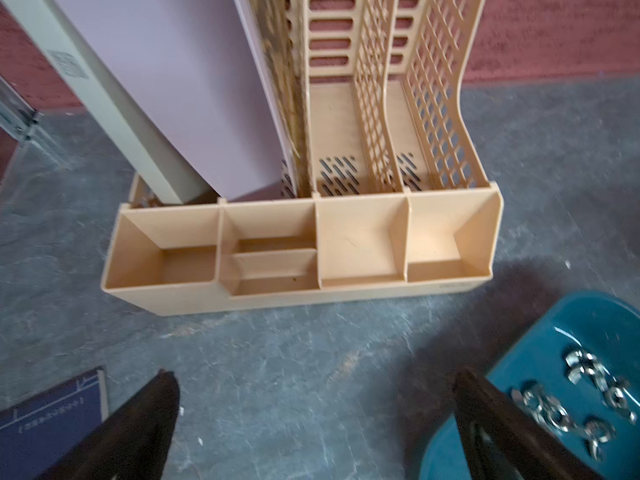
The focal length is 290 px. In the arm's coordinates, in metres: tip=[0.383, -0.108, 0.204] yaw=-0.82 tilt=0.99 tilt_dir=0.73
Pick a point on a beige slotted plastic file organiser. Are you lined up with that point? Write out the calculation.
Beige slotted plastic file organiser: pixel (394, 229)
Going straight down, the gripper lands at: (309, 391)
Offset right in the picture: about 0.082 m
Offset up in the picture: about 0.132 m
Picture right, in the arm's axes = (cos(yaw), sin(yaw)) = (cos(-0.82), sin(-0.82)) = (0.682, -0.731)
Picture up, in the arm's axes = (-sin(yaw), cos(yaw)) = (0.731, 0.682)
Move = offset right * picture right + offset up * picture up = 0.082 * (0.682, -0.731) + 0.132 * (0.731, 0.682) = (0.152, 0.030) m
Target = tip + move = (0.383, -0.108) + (0.152, 0.030) = (0.535, -0.078) m
Length of the move = sqrt(0.152^2 + 0.030^2) = 0.155 m
Lined up (within 0.02 m)? 0.155 >= 0.02, so no
